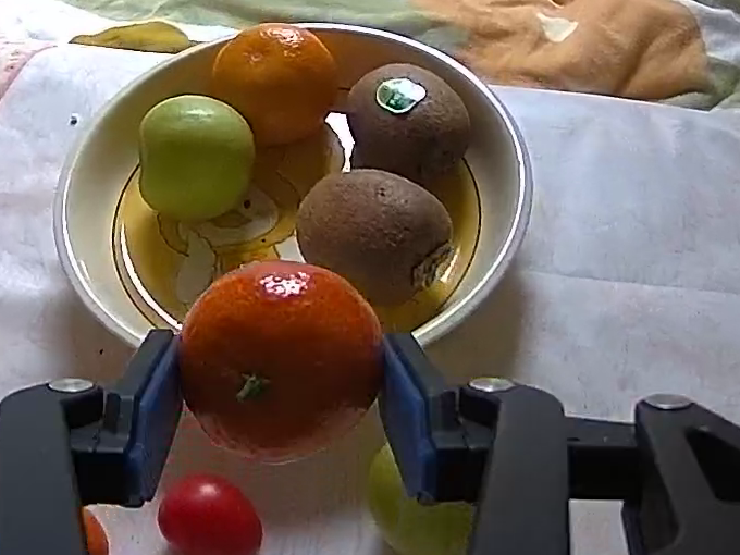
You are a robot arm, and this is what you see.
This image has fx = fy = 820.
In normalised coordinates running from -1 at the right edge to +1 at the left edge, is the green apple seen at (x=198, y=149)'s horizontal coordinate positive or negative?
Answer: Positive
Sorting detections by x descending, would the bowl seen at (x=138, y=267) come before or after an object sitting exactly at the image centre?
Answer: After
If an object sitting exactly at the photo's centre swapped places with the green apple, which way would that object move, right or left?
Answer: Left
